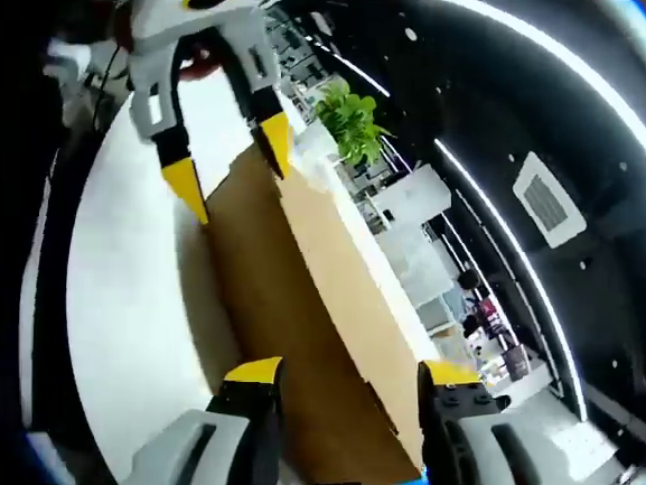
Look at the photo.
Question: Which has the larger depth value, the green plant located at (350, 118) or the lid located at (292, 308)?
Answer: green plant

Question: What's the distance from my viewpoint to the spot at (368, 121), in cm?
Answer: 80

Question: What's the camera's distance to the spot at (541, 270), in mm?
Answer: 2459

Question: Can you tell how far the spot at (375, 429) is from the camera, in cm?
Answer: 11

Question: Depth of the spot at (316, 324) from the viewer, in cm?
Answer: 14

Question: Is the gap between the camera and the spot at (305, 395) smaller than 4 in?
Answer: No.

